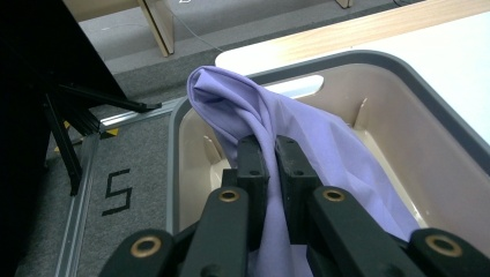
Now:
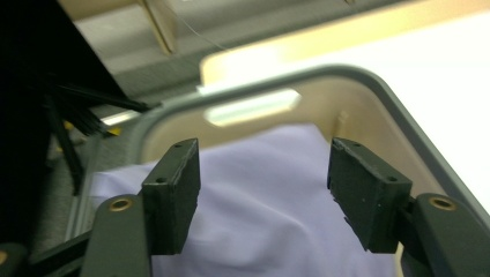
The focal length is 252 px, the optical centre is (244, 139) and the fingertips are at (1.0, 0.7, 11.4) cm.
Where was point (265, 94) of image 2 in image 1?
[294, 77]
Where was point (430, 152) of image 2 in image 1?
[465, 132]
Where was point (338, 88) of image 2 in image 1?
[359, 73]
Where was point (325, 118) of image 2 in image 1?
[345, 104]
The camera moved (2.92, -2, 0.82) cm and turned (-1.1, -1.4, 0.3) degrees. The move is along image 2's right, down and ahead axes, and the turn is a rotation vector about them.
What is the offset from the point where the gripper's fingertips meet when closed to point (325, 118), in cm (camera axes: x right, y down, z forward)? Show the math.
Match in image 1: (345, 104)
Lens distortion: small
Corrected for the turn = (345, 104) rotated by (1.1, 1.4, -0.3) degrees = (352, 98)
Parallax in x = 352 - 325 = 27 px
Pixels from centre = 352 - 244 = 108 px
Depth = (focal length * move right - pixels from centre * move ahead) / parallax = (252 * 2.92 - 108 * 0.82) / 27 = (735.84 - 88.56) / 27 = 647.28 / 27 = 24.0 cm
Right of the camera = (x - centre x) * depth / focal length = (325 - 244) * 24.0 / 252 = 7.7 cm
Down from the camera = (y - centre y) * depth / focal length = (118 - 139) * 24.0 / 252 = -2.0 cm
From the fingertips = (right, down, depth) - fingertips = (7.7, -2.0, 24.0) - (1.0, 0.7, 11.4) = (6.7, -2.7, 12.6) cm
Would closing now pinch that exact spot? no
